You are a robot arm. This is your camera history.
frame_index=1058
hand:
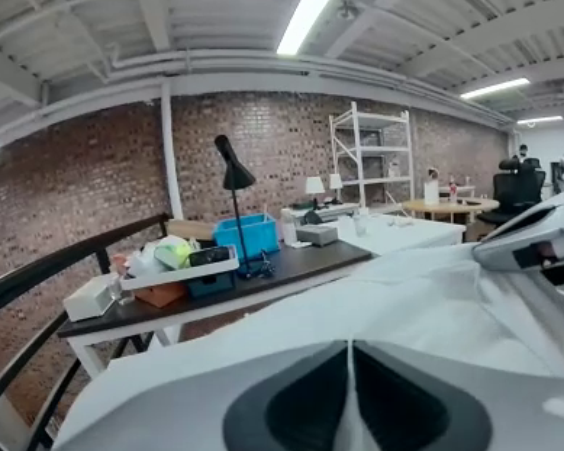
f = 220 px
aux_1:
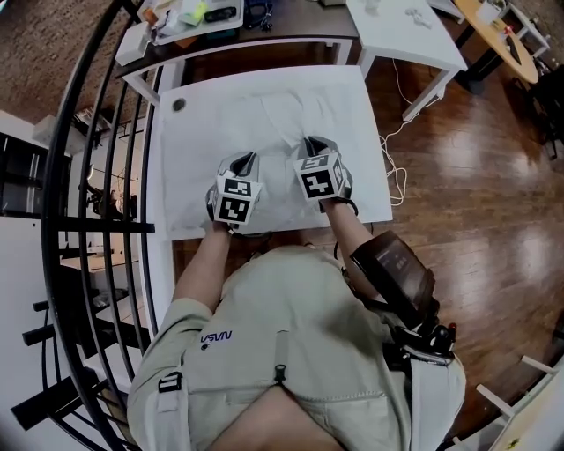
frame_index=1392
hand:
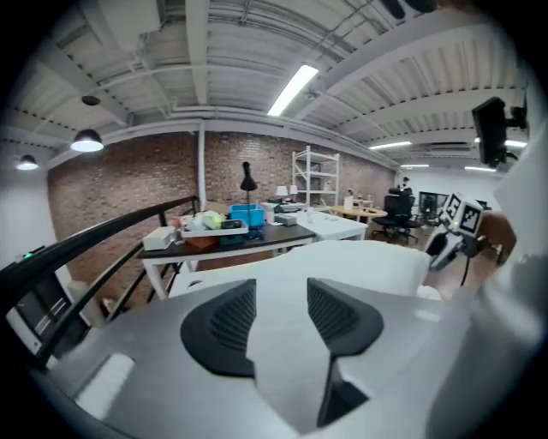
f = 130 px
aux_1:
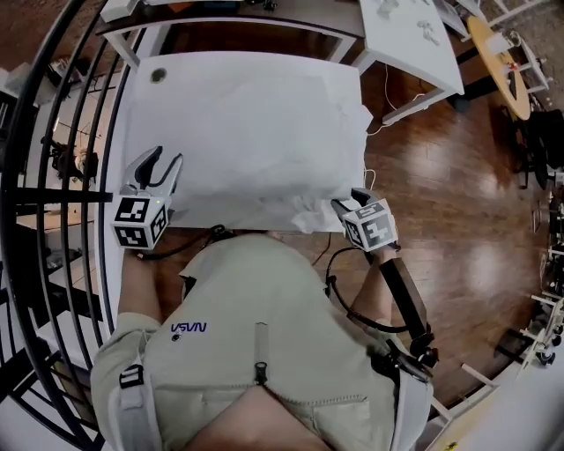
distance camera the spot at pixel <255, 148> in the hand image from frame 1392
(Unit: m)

about 2.74 metres

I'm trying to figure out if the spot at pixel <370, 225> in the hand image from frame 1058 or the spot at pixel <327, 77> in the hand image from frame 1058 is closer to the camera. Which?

the spot at pixel <370, 225> in the hand image from frame 1058

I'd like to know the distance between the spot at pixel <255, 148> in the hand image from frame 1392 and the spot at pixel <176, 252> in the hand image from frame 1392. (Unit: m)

about 2.75 metres

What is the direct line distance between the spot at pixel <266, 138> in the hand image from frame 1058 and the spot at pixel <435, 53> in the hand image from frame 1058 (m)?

about 2.77 metres

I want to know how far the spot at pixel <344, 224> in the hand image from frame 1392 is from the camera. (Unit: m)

about 1.15 metres

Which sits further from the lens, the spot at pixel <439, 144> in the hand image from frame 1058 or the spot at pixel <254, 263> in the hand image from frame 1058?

the spot at pixel <439, 144> in the hand image from frame 1058

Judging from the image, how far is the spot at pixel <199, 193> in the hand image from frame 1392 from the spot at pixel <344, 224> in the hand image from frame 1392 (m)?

about 2.71 metres

